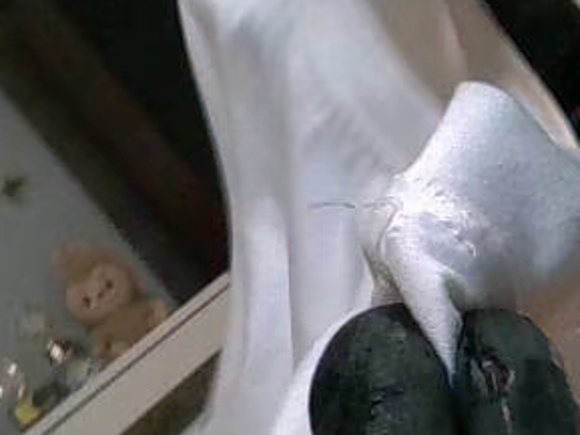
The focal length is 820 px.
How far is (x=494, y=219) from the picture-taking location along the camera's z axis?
94 millimetres

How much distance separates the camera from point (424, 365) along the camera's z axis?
0.074m

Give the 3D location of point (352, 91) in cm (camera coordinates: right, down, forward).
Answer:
(1.5, -2.9, 19.0)

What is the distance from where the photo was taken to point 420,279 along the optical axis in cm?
8.3

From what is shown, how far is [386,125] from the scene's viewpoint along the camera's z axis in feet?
0.588

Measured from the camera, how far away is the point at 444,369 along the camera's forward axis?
7.5 cm

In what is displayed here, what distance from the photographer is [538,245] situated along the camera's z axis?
9.7 centimetres

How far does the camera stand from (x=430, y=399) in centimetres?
6.9

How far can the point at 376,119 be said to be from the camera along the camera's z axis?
7.15 inches

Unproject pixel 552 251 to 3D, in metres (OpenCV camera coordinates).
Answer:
(0.033, 0.004, 0.099)

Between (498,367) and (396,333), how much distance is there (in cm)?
1.0

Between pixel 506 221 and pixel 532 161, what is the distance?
1.1 cm

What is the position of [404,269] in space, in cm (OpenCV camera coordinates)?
(1.2, 0.6, 8.4)

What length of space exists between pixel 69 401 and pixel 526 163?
1.076 m

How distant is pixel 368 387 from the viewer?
70mm
